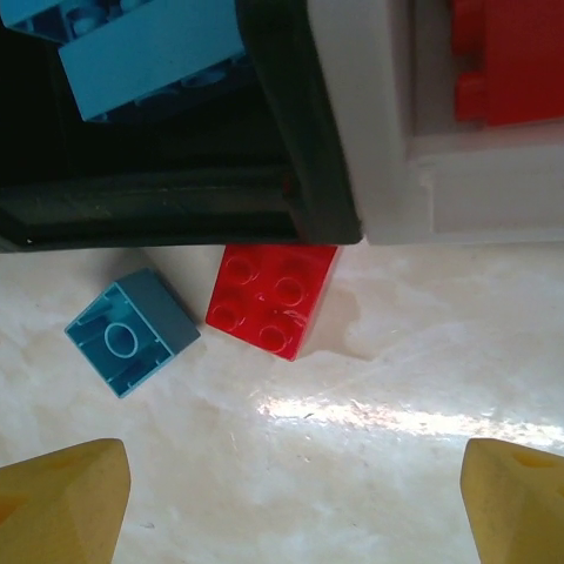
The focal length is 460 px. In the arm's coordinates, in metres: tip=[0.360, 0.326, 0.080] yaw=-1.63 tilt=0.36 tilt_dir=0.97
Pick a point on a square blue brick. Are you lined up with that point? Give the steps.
Square blue brick: pixel (134, 328)
Going straight down, the gripper lands at: (356, 340)
Offset right in the image: about -0.071 m
Offset up in the image: about 0.005 m
Image right, in the arm's axes = (cos(yaw), sin(yaw)) = (cos(-1.63), sin(-1.63)) = (-0.059, -0.998)
Image up, in the arm's axes = (-sin(yaw), cos(yaw)) = (0.998, -0.059)
Move = offset right * image right + offset up * image up = -0.071 * (-0.059, -0.998) + 0.005 * (0.998, -0.059) = (0.009, 0.071) m
Target = tip + move = (0.360, 0.326) + (0.009, 0.071) = (0.369, 0.397) m
Distance to move = sqrt(0.009^2 + 0.071^2) = 0.072 m
Lined up (within 0.02 m)? 0.072 >= 0.02, so no
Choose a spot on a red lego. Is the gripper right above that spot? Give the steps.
Red lego: pixel (270, 284)
Going straight down, the gripper lands at: (356, 340)
Offset right in the image: about -0.022 m
Offset up in the image: about 0.023 m
Image right, in the arm's axes = (cos(yaw), sin(yaw)) = (cos(-1.63), sin(-1.63)) = (-0.059, -0.998)
Image up, in the arm's axes = (-sin(yaw), cos(yaw)) = (0.998, -0.059)
Move = offset right * image right + offset up * image up = -0.022 * (-0.059, -0.998) + 0.023 * (0.998, -0.059) = (0.024, 0.021) m
Target = tip + move = (0.360, 0.326) + (0.024, 0.021) = (0.384, 0.347) m
Distance to move = sqrt(0.024^2 + 0.021^2) = 0.032 m
Lined up (within 0.02 m)? 0.032 >= 0.02, so no
